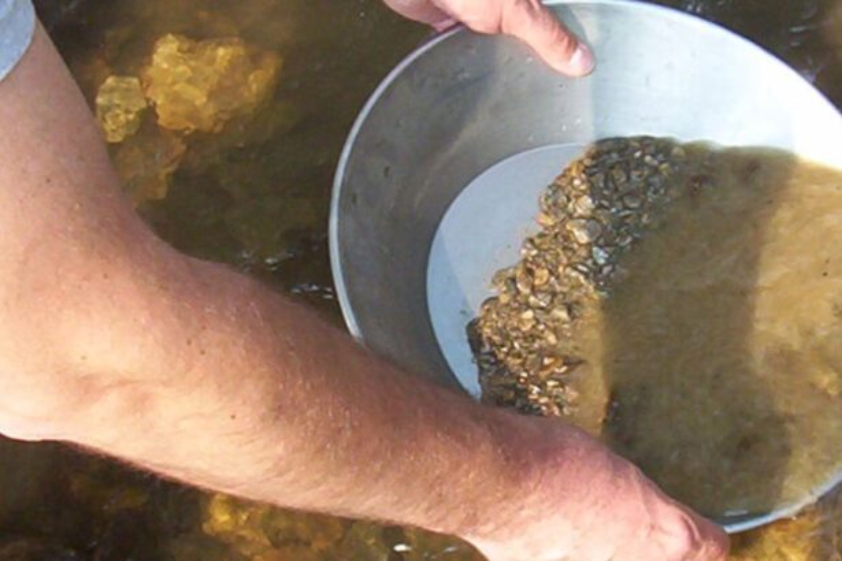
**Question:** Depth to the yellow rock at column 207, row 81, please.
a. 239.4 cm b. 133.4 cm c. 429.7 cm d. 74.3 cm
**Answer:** b. 133.4 cm

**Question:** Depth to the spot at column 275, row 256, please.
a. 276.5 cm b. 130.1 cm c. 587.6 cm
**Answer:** b. 130.1 cm

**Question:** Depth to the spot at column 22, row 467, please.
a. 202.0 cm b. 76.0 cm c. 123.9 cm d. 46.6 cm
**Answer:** c. 123.9 cm

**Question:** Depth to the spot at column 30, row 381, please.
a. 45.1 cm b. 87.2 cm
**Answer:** b. 87.2 cm

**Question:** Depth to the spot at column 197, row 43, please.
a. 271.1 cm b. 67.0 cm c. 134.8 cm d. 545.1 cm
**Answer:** c. 134.8 cm

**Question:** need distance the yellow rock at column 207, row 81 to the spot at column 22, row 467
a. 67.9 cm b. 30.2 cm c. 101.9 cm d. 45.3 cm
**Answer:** b. 30.2 cm

